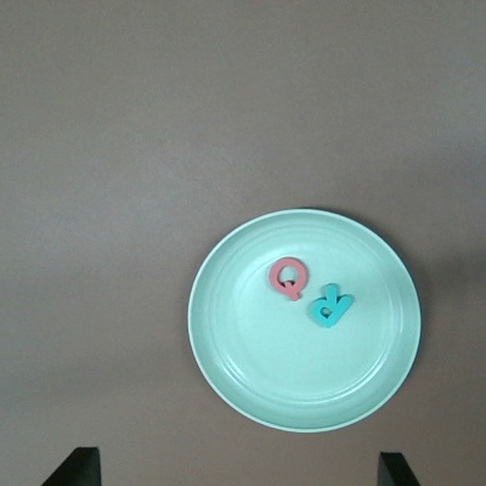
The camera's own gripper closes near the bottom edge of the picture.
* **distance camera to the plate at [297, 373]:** 436 mm
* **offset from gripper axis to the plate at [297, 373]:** right: 35 mm, then down: 33 mm
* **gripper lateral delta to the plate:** right: 35 mm
